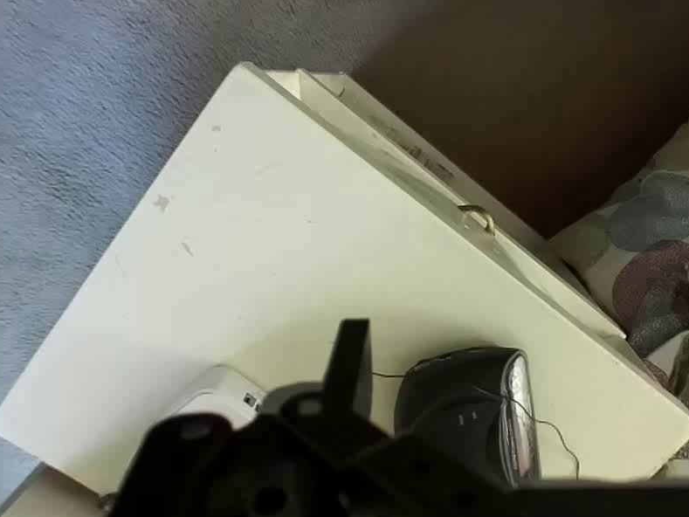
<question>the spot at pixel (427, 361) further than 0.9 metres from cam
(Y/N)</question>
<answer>N.</answer>
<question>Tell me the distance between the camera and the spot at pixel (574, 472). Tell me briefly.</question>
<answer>Depth: 0.515 metres.</answer>
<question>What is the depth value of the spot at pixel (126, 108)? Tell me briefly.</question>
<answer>1.139 metres from the camera.</answer>
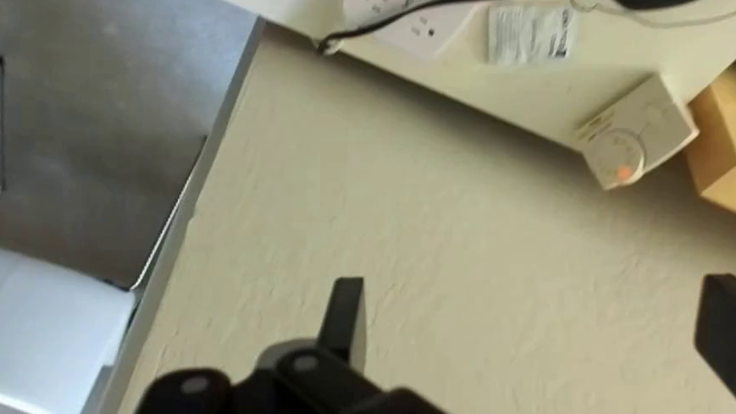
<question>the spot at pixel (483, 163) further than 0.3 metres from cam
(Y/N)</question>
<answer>Y.</answer>
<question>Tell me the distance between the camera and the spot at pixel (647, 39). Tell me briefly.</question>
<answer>Depth: 0.563 metres.</answer>
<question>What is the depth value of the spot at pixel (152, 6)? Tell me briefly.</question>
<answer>1.399 metres from the camera.</answer>
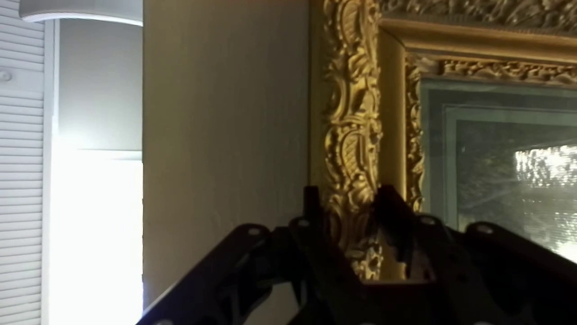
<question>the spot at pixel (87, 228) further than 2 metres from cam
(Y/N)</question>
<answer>N.</answer>
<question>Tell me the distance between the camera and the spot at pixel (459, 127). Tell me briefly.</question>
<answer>Depth: 0.185 metres.</answer>
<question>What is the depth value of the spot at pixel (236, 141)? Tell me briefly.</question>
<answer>0.180 metres from the camera.</answer>
